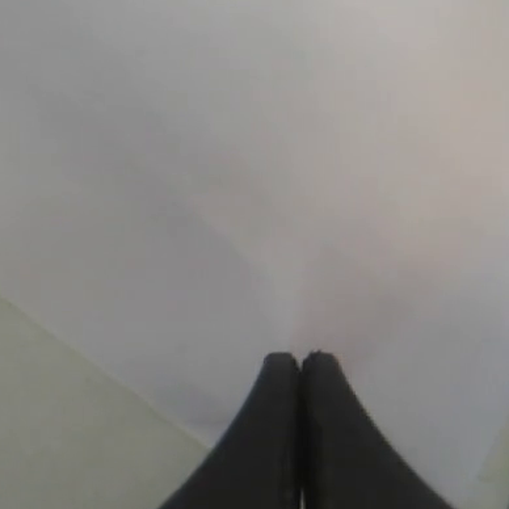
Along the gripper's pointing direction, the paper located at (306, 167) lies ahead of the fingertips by 3.7 centimetres.
